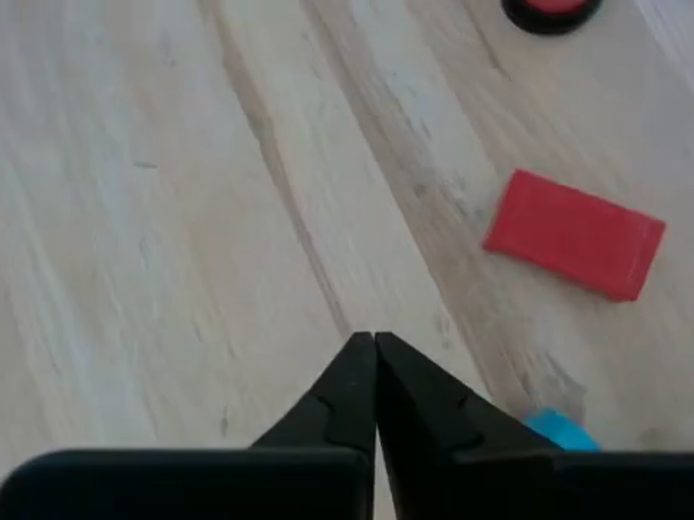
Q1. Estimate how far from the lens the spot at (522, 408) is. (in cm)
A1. Roughly 19.7 cm.

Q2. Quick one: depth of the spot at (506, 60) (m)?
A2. Close to 0.223 m.

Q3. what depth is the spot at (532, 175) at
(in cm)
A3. 19.9 cm, roughly.

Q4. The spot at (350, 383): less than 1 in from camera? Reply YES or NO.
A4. NO

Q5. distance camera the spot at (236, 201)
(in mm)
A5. The depth is 219 mm.

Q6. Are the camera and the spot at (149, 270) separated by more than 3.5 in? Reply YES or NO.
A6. YES

